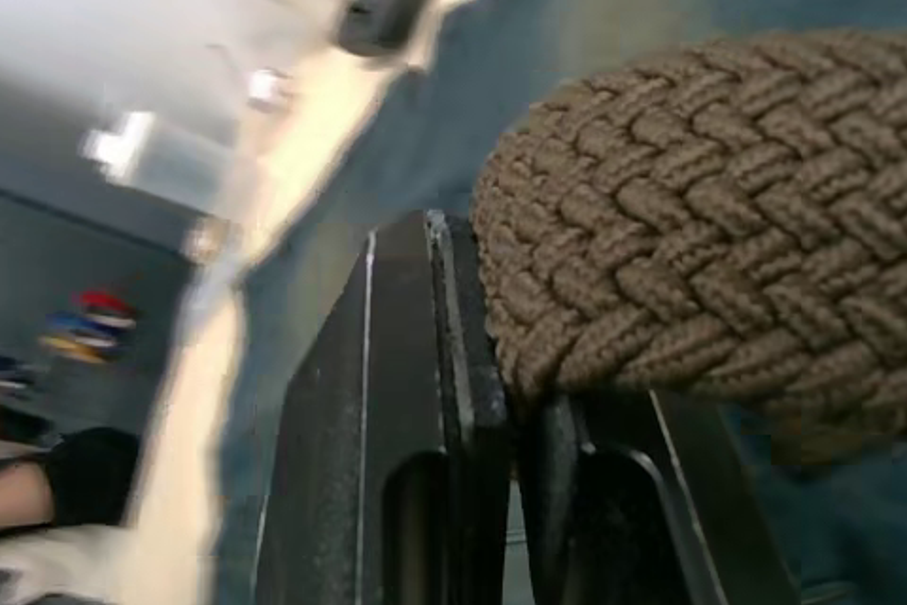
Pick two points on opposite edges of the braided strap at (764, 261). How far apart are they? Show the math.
Physical size ≈ 3.1 cm
Endpoints: (750, 406), (786, 35)
Apparent size = √((786 - 750)² + (406 - 35)²) = 373 px
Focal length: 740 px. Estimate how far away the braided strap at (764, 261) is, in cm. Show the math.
Distance from the camera = focal length · physical size / apparent size = 740 · 3.1 / 373 = 6.2 cm
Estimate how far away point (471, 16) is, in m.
0.479
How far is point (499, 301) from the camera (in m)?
0.066
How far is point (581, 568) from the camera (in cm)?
6.3
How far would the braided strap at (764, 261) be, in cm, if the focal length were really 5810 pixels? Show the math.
Distance from the camera = focal length · physical size / apparent size = 5810 · 3.1 / 373 = 48.3 cm
